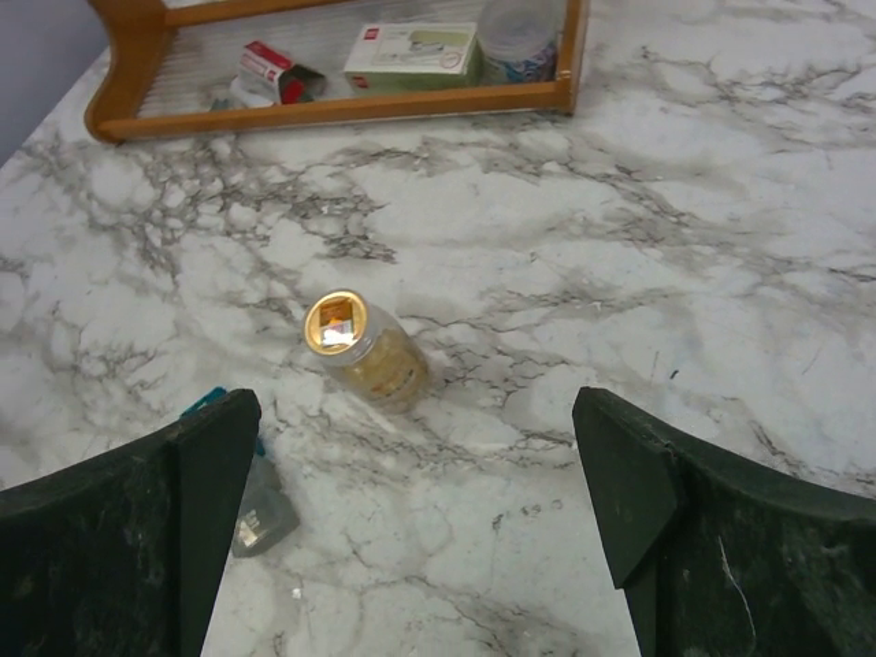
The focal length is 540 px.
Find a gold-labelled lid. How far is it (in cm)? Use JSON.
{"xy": [336, 320], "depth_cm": 28.2}
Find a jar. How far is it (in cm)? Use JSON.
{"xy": [366, 352], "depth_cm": 28.4}
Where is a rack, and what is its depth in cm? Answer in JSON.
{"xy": [174, 54], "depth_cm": 61.9}
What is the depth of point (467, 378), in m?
0.352
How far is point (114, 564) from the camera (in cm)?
8.1
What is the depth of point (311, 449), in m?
0.362
